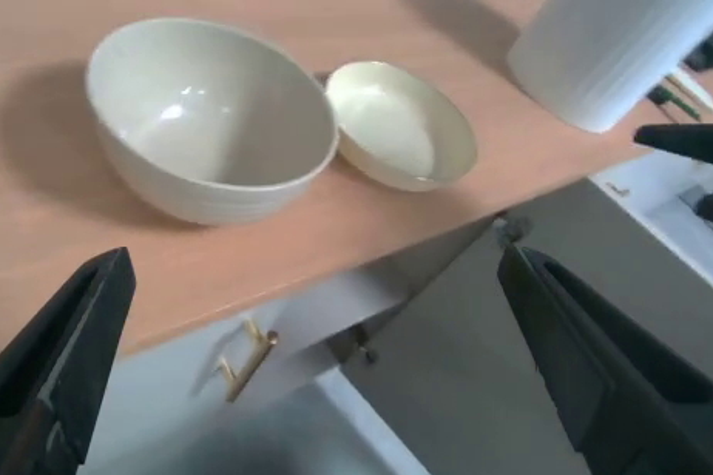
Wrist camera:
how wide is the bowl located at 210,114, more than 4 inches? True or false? True.
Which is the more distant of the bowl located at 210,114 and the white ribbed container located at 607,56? white ribbed container
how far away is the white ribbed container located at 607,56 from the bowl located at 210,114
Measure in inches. 16.5
